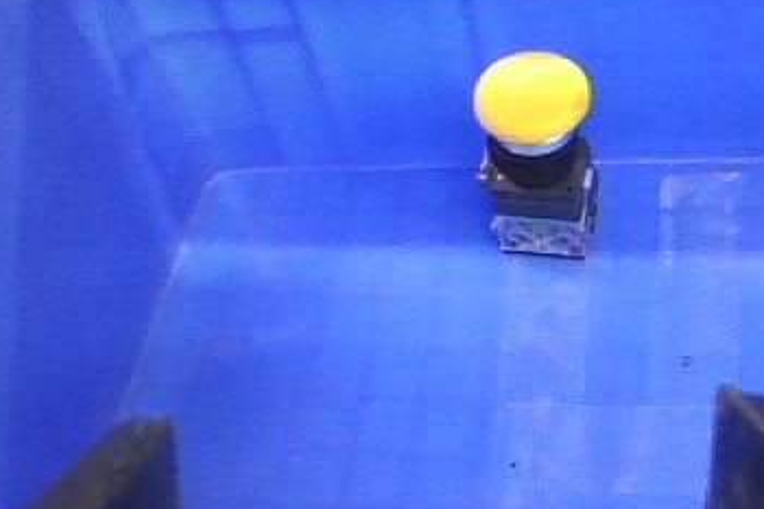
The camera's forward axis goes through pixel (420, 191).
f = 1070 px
Suppose the camera sits at the origin with axes x right, y down, z forward. Where, in m, is the yellow button?
(0.036, -0.031, 0.354)
